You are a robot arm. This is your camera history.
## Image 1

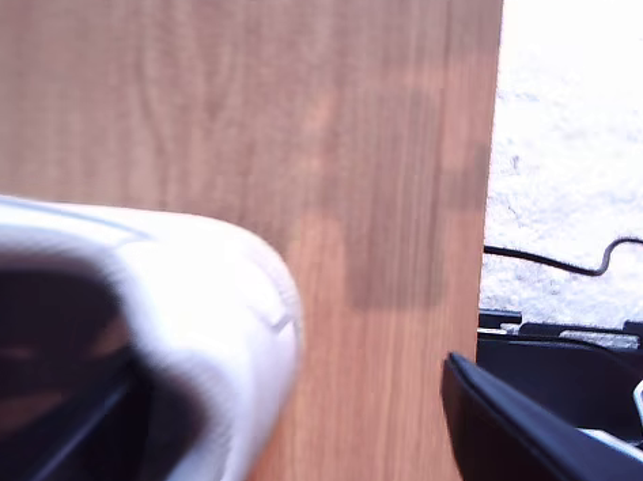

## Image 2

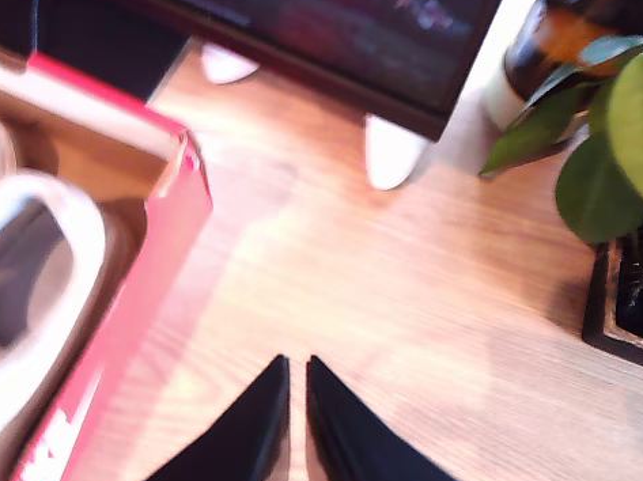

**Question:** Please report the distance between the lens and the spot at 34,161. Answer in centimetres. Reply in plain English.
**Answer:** The z-distance from the camera to the spot at 34,161 is 38 centimetres.

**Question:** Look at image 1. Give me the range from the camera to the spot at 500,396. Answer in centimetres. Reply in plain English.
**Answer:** The depth of the spot at 500,396 is 11 centimetres.

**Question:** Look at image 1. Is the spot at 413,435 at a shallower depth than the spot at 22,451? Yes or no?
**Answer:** No

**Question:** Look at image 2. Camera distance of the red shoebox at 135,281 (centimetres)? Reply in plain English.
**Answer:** The camera is separated from the red shoebox at 135,281 by 30 centimetres.

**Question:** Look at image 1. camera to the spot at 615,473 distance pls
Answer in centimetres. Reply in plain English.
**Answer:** Looking through the camera, the spot at 615,473 is about 9 centimetres away.

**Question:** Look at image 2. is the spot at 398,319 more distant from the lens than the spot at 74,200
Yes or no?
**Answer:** Yes

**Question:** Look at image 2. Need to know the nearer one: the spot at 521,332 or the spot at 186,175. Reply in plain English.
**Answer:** Depth-wise, of the spot at 521,332 and the spot at 186,175, the nearer is the spot at 186,175.

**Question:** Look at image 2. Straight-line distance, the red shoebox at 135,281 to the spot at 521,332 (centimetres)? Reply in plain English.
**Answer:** The distance of the red shoebox at 135,281 from the spot at 521,332 is about 22 centimetres.

